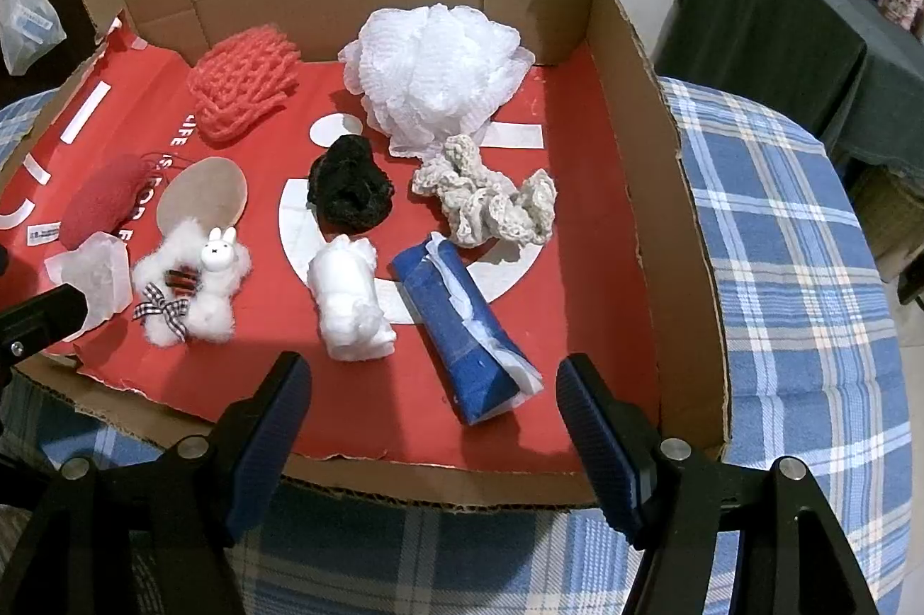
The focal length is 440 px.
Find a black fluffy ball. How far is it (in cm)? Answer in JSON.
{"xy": [349, 190], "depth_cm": 18.9}
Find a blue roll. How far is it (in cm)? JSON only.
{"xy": [491, 371], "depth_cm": 15.0}
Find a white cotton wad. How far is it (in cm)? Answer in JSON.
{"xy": [432, 74], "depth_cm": 19.3}
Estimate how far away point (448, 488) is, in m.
0.117
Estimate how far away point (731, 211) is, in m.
0.205
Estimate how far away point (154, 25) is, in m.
0.265
